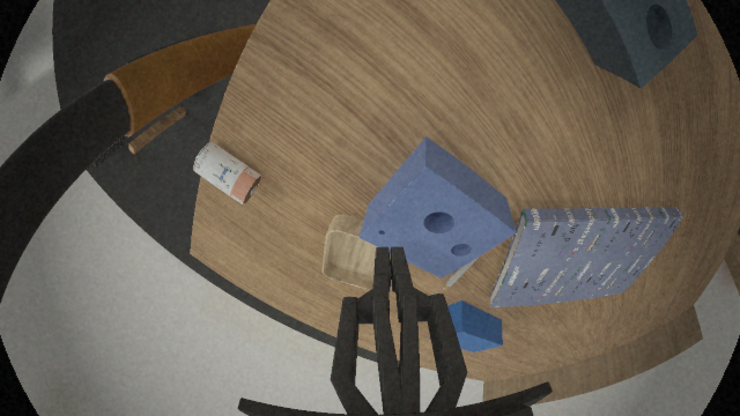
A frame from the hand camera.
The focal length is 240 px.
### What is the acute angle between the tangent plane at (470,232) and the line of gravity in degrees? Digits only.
90

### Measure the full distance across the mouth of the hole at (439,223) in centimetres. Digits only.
2

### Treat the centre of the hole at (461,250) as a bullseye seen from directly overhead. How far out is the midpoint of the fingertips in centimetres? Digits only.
5

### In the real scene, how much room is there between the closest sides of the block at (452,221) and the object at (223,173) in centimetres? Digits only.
10

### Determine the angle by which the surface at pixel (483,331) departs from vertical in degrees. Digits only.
0

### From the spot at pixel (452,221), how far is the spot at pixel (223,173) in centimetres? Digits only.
19

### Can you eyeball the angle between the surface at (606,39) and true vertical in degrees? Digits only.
0

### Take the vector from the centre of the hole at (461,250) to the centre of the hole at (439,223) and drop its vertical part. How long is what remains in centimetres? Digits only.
3

